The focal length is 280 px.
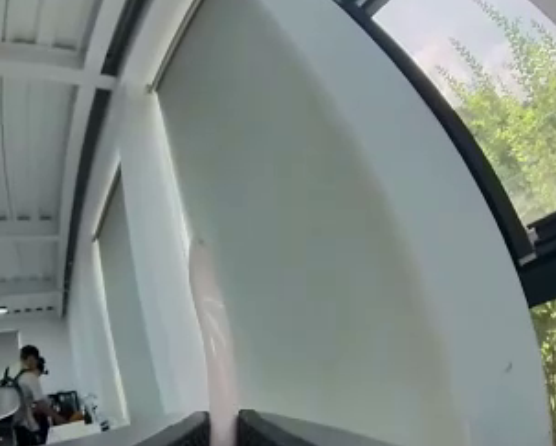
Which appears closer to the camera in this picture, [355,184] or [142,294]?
[355,184]

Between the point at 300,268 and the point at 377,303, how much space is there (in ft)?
0.72

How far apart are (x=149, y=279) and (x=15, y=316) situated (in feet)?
15.74

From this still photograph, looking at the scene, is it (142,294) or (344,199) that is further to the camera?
(142,294)

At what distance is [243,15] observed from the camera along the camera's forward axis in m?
0.93

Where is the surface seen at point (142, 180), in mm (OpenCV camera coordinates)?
(-609, -210, 1178)

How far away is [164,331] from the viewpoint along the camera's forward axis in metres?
0.91

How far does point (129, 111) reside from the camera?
1.37 metres

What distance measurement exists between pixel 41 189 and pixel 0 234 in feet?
2.63

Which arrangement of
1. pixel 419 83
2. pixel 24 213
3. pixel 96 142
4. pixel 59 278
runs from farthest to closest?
pixel 59 278 > pixel 24 213 > pixel 96 142 > pixel 419 83

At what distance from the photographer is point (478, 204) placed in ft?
1.48

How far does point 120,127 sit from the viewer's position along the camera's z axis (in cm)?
144.4

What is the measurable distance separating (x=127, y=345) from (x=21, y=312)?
12.002 feet

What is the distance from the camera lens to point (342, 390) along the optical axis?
1.933 ft

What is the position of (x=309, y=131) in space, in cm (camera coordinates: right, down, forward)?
(8.2, -23.3, 71.7)

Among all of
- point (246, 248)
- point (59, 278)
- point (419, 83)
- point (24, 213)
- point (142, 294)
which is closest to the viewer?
point (419, 83)

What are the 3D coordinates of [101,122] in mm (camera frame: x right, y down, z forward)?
(-1234, -785, 1751)

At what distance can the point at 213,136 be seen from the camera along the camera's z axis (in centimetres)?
102.7

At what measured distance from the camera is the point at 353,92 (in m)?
0.63

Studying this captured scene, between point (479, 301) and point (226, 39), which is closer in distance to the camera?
point (479, 301)

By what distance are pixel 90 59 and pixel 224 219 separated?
1.35m

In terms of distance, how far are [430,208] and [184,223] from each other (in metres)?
0.95

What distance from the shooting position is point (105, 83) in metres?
1.48
